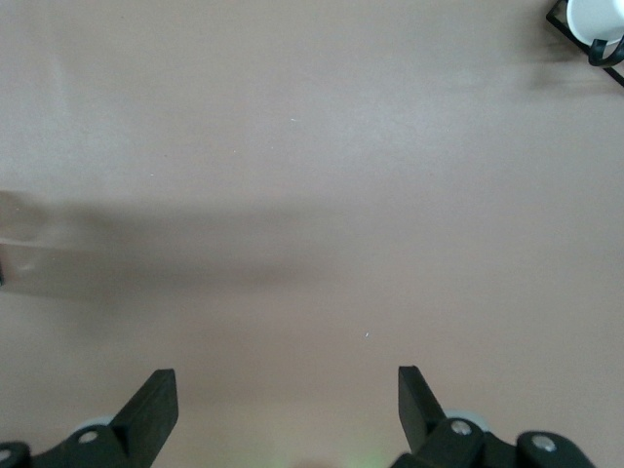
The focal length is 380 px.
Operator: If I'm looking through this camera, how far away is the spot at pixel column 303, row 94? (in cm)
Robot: 56.6 centimetres, roughly.
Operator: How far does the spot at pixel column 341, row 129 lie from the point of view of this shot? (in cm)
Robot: Its depth is about 57.4 centimetres.
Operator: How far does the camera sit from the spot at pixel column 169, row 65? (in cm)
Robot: Somewhere near 56.5 centimetres.
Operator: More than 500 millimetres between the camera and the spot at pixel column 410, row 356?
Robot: yep
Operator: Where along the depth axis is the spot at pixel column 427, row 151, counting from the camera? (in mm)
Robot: Somewhere near 575 millimetres.
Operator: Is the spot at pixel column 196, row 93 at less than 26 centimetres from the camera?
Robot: nope
